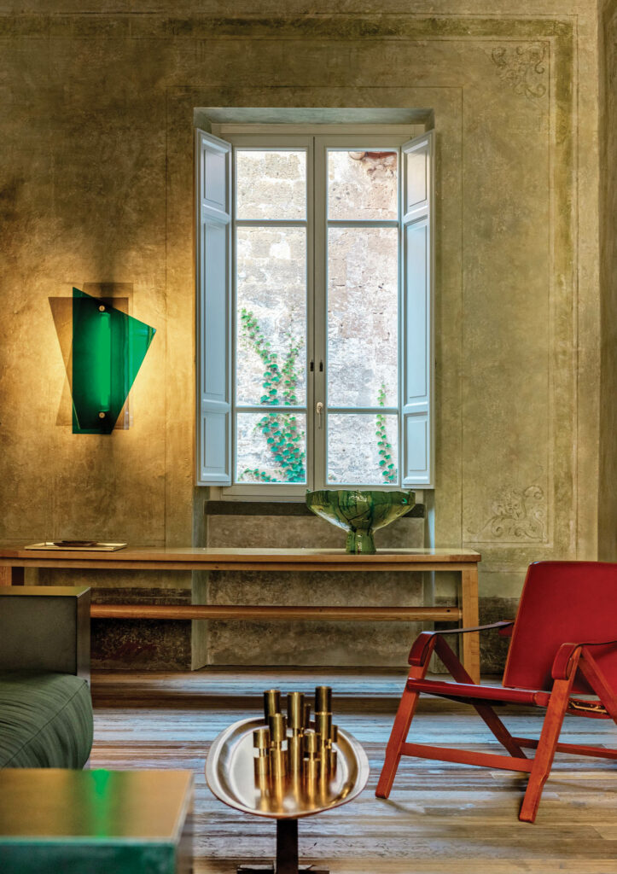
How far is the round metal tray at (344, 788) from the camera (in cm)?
191.0
